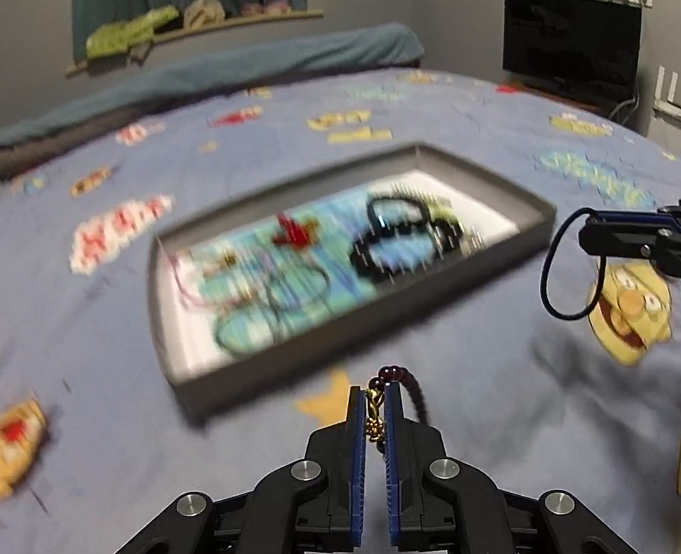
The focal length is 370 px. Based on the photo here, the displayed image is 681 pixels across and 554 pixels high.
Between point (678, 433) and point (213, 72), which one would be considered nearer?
point (678, 433)

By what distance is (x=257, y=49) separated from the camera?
1092 mm

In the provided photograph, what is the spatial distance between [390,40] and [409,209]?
1.165m

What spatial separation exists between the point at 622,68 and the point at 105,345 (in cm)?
170.0

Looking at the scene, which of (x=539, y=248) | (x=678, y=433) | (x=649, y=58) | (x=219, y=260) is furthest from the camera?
(x=649, y=58)

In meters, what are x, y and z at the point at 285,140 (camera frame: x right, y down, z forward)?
(-0.093, -0.221, 0.572)

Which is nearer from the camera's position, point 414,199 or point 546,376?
point 546,376

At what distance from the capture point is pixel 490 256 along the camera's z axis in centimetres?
23.4

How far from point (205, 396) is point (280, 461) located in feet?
0.176

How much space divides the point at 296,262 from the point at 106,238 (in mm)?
263

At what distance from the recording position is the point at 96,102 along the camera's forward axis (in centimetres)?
89.3

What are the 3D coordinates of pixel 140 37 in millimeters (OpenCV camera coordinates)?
(-1158, -1365, 1558)

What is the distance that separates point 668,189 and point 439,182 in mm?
377

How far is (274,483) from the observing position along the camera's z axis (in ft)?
0.232

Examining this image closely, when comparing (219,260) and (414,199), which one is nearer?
(219,260)

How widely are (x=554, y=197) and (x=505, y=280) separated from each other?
0.585 feet

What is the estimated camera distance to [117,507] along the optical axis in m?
0.141

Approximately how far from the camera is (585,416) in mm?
182

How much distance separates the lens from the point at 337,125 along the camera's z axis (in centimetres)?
61.2

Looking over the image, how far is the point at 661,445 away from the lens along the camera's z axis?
0.153 meters

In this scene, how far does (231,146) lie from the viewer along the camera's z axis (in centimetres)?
58.9

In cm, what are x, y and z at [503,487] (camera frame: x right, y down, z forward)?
(8.5, 11.1, 15.9)

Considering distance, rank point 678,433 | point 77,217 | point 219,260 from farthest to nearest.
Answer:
1. point 77,217
2. point 219,260
3. point 678,433
